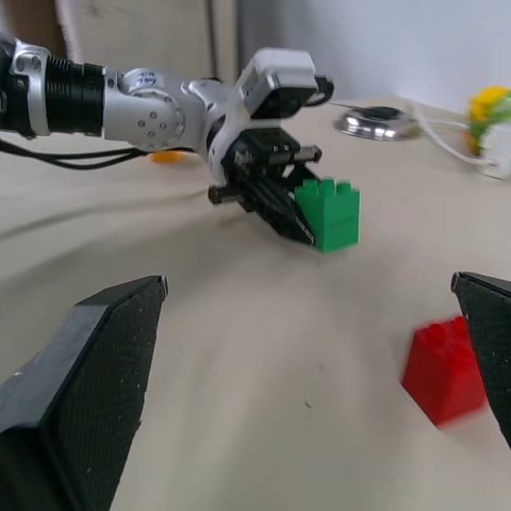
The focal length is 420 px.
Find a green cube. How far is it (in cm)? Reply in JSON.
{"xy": [328, 214], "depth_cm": 31.1}
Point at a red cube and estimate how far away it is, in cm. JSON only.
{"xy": [443, 371], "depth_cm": 19.4}
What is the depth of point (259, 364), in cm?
24.1
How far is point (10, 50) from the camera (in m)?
0.299
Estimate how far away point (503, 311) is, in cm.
8.2
